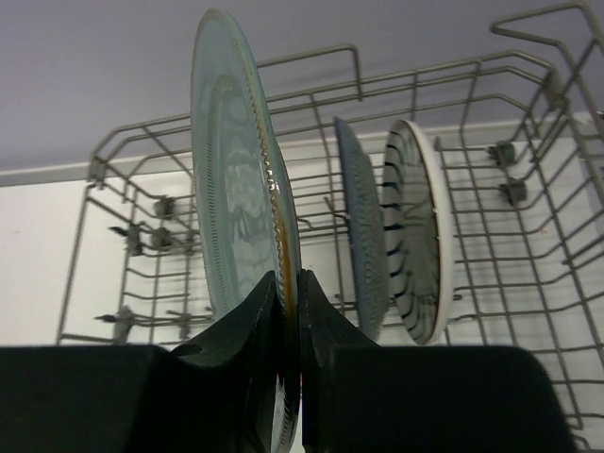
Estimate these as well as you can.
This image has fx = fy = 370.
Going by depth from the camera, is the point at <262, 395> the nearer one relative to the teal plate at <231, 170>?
Yes.
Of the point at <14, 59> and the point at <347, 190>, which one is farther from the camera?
The point at <14, 59>.
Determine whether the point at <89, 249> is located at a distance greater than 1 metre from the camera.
No.
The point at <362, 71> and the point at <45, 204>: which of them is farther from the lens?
The point at <45, 204>.
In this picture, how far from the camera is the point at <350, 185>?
Roughly 0.250 metres.
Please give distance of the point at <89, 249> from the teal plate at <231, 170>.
Roughly 0.447 metres.
